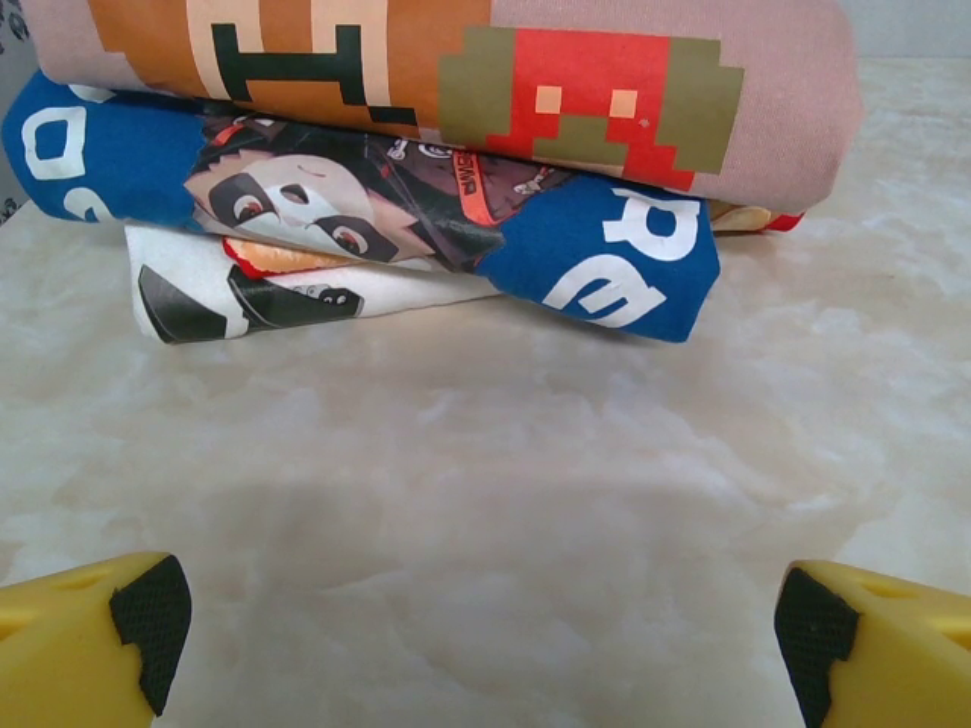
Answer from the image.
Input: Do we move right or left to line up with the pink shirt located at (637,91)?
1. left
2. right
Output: 2
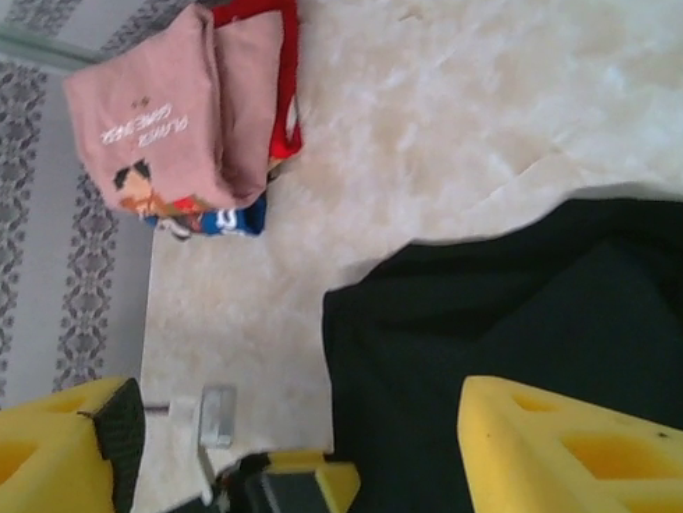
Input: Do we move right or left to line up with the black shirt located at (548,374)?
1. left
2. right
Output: 2
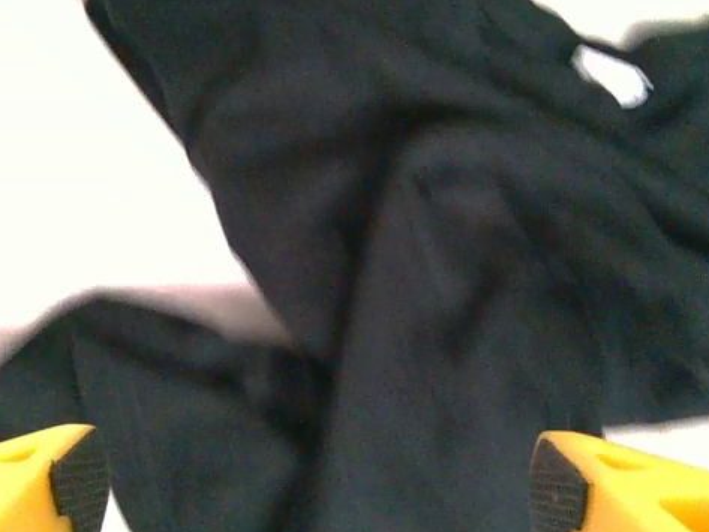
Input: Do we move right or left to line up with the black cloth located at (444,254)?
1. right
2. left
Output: 1
